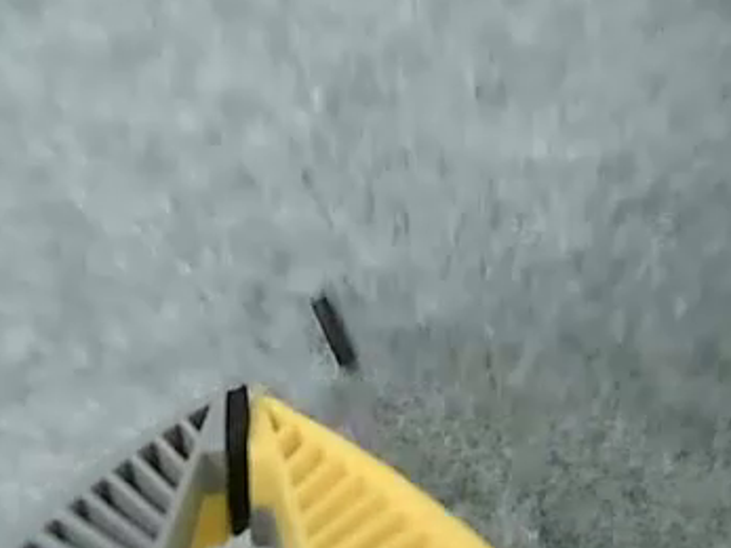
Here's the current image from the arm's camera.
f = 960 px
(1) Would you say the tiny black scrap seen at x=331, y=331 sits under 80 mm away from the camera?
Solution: No
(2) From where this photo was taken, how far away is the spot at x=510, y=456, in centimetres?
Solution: Roughly 15.8 cm from the viewpoint.
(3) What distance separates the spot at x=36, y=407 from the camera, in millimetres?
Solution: Looks like 159 mm.
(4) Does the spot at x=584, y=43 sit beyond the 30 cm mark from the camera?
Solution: No
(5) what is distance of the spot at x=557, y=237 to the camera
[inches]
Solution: Estimated at 6.5 in.
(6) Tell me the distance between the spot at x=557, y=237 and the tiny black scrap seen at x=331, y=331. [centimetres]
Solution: Roughly 4.1 cm.
